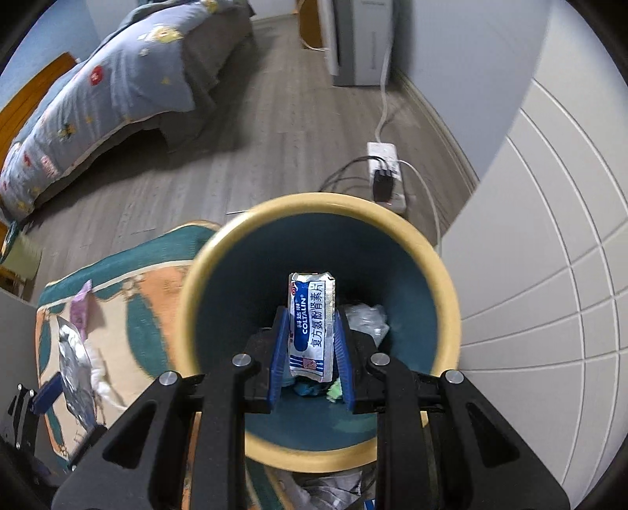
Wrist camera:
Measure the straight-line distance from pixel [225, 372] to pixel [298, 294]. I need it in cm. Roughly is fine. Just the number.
6
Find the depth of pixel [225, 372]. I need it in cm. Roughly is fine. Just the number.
7
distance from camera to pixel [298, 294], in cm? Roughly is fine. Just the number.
12
